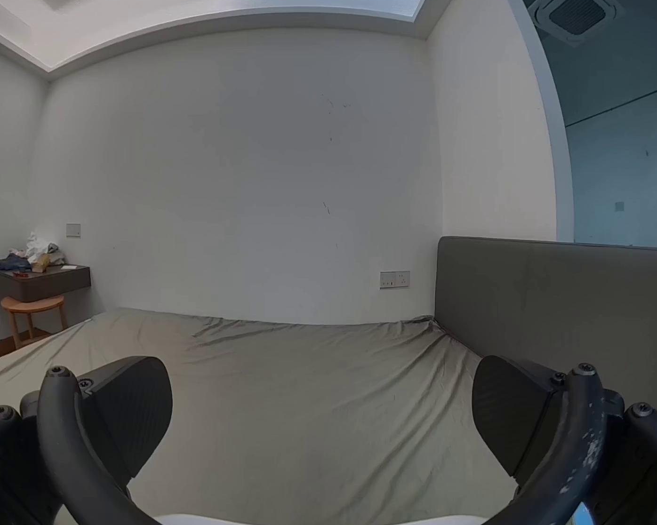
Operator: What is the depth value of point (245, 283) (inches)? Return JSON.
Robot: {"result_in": 56.4}
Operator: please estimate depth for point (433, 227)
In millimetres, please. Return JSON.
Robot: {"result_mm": 1457}
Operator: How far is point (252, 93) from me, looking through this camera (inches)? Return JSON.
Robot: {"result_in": 51.2}
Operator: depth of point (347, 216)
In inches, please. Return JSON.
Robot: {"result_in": 56.0}
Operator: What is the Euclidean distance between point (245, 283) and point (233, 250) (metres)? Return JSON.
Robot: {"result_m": 0.193}
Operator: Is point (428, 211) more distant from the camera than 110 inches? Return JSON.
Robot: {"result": false}
